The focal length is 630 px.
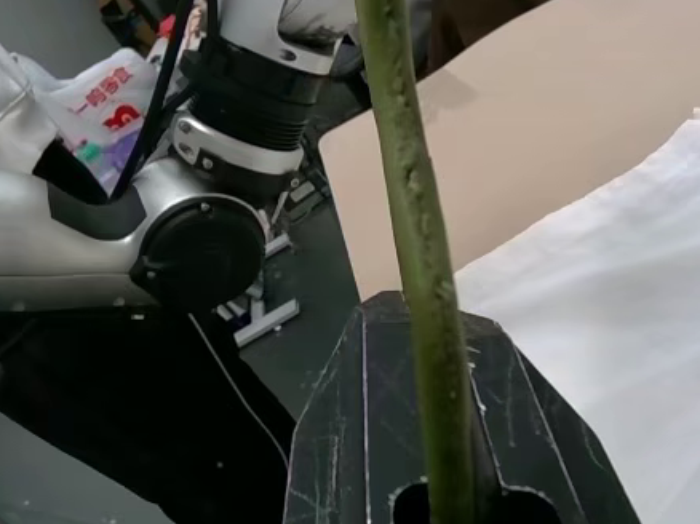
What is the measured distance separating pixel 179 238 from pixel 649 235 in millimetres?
260

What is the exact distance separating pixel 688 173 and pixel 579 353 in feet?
0.48

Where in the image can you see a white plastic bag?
(95,98)

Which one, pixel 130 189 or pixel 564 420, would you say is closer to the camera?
pixel 564 420

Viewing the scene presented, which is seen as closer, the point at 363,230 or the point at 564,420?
the point at 564,420

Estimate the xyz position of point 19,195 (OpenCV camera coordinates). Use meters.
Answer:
(-0.151, -0.030, 0.292)

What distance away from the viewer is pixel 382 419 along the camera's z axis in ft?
0.20

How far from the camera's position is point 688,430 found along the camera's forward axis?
25.8cm

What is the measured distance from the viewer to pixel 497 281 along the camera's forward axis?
39.6 centimetres

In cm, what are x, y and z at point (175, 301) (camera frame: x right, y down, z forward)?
(-8.8, 2.0, 32.1)

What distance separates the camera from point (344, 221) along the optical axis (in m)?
0.56

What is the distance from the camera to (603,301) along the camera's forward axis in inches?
13.34

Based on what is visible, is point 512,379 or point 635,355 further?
point 635,355

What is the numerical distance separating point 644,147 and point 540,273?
125 mm

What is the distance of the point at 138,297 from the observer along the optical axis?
320 millimetres

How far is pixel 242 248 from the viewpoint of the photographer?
0.32 meters

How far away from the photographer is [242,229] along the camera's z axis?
313mm

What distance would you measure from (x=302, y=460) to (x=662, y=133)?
435 mm
